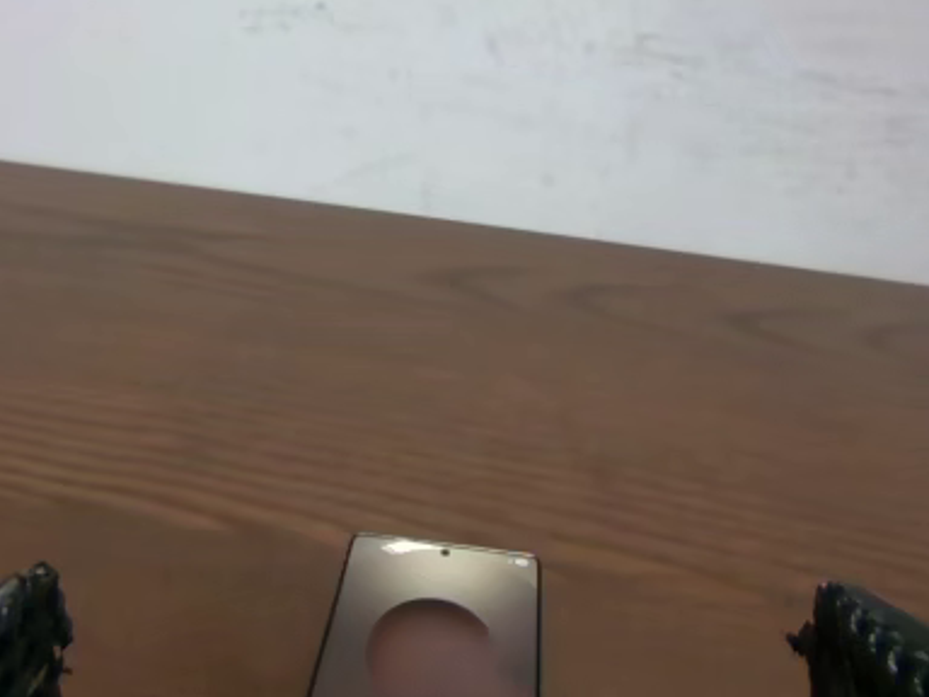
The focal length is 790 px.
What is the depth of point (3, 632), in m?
0.081
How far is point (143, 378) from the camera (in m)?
0.399
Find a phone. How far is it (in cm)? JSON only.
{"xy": [427, 681], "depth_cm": 27.4}
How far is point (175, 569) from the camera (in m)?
0.302
